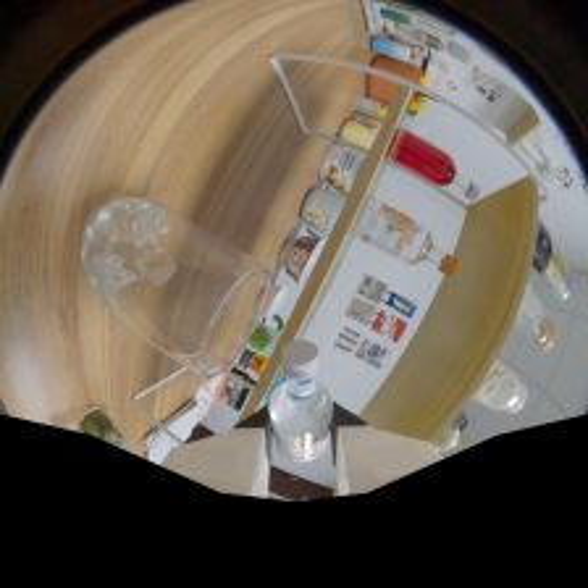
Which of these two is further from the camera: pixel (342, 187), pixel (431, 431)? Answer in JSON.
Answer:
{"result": "pixel (342, 187)"}
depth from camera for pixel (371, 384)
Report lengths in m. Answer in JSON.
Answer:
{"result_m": 2.01}
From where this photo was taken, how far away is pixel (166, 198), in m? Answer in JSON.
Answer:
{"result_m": 0.17}
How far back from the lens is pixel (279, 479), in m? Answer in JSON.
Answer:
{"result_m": 2.25}
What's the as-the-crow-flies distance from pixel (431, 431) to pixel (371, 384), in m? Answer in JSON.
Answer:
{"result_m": 2.08}
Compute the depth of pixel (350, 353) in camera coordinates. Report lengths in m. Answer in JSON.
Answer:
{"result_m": 2.01}
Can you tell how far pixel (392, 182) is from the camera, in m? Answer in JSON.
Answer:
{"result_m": 1.76}
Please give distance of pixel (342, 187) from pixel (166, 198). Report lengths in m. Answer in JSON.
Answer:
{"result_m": 0.46}
